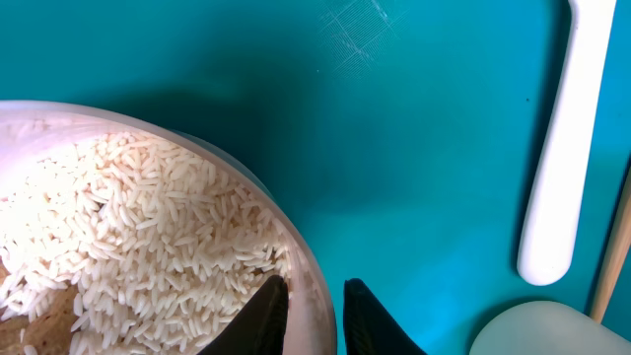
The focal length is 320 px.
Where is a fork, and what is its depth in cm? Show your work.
Location: (562, 148)
Opposite edges: (545, 137), (589, 145)
Span in pixels = sqrt((589 - 545)**2 + (145 - 137)**2) = 45 px
Actual span ~ 1.5 cm
Depth = focal length * actual span / span in pixels = 320 * 1.5 / 45 = 10.7 cm
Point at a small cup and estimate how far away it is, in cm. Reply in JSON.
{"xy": [533, 330], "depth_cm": 12.8}
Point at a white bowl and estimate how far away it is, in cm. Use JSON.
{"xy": [227, 162], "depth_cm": 10.7}
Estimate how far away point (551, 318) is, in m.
0.131
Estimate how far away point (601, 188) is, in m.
0.129
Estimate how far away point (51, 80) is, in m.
0.103
